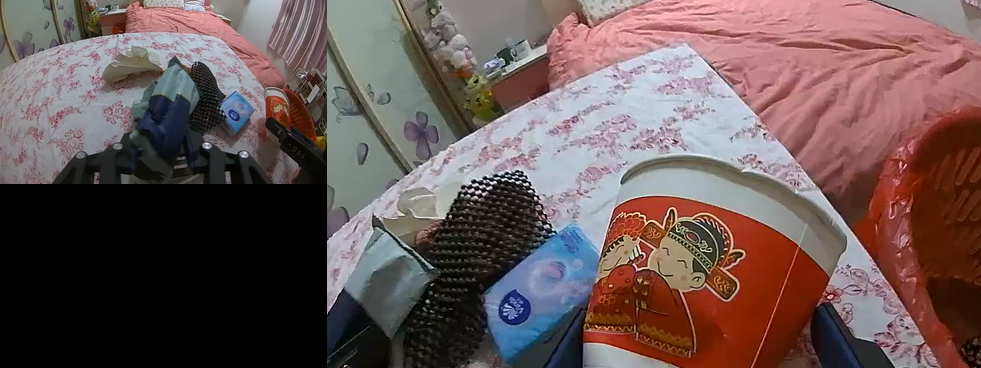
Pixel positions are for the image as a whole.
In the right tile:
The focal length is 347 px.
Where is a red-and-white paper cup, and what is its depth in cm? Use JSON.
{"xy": [710, 281], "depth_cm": 9.4}
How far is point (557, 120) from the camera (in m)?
0.312
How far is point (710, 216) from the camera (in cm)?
10.1
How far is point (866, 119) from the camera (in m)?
0.602
